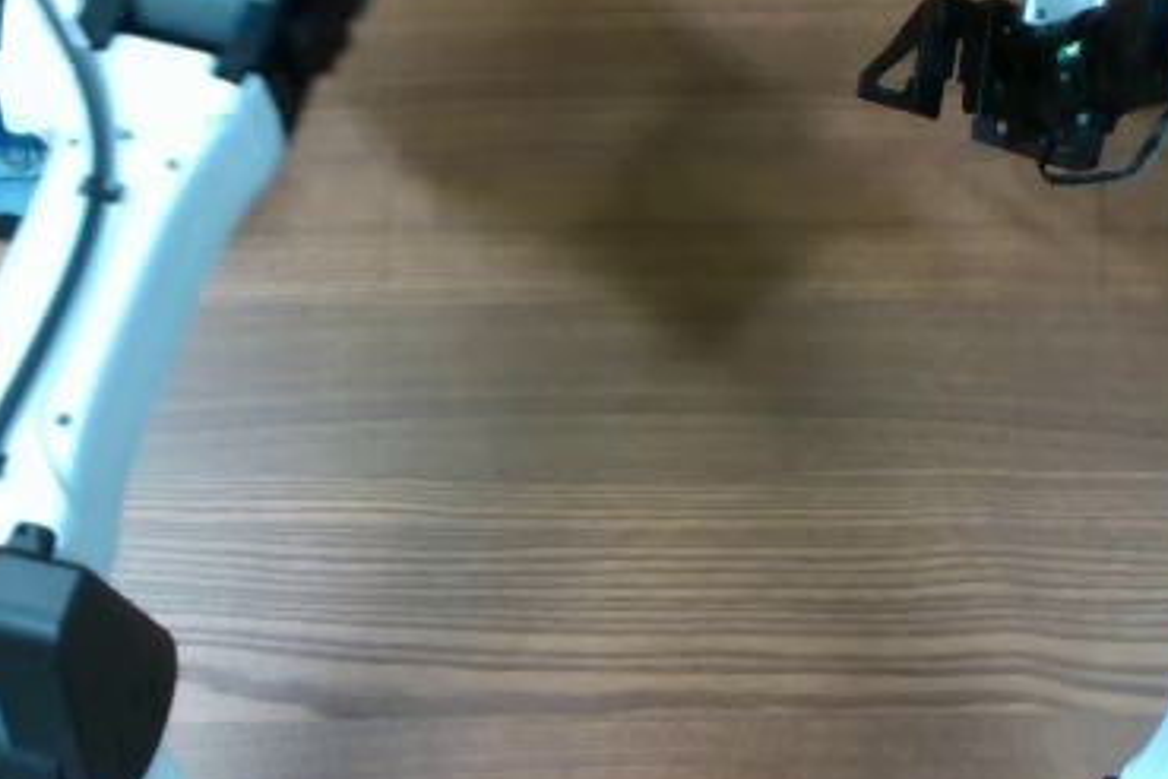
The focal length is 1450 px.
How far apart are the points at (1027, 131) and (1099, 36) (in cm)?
7.9
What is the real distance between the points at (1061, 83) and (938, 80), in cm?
6.7
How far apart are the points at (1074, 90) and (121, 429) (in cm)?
54.1
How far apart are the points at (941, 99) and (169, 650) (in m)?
0.525
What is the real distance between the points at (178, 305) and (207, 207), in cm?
3.4
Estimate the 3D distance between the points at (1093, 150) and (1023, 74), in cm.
7.5
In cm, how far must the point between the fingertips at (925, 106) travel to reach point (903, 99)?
8.7
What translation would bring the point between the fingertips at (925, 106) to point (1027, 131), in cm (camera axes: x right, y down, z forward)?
4.1, 2.9, -7.5
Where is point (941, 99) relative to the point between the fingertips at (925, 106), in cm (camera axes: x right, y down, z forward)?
-1.1, 1.4, -9.1
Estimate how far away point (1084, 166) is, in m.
0.863
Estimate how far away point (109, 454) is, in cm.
44.8
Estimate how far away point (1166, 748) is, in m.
0.661
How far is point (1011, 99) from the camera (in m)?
0.800
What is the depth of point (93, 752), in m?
0.445
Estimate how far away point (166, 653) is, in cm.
48.9
